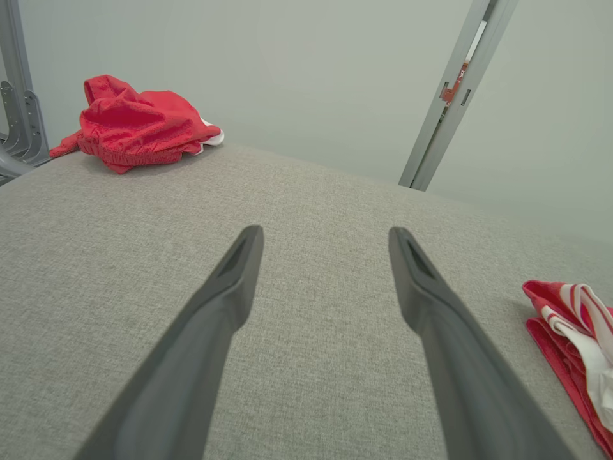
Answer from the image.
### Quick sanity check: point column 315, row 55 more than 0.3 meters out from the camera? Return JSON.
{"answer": true}

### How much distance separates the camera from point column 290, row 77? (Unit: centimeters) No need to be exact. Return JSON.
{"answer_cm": 68}

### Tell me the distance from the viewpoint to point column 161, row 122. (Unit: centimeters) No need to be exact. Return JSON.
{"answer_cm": 33}

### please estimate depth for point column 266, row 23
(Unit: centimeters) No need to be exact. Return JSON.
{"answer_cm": 63}

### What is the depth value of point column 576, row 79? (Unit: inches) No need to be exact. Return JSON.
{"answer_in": 24}

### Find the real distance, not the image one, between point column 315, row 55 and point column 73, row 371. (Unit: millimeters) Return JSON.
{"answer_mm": 670}

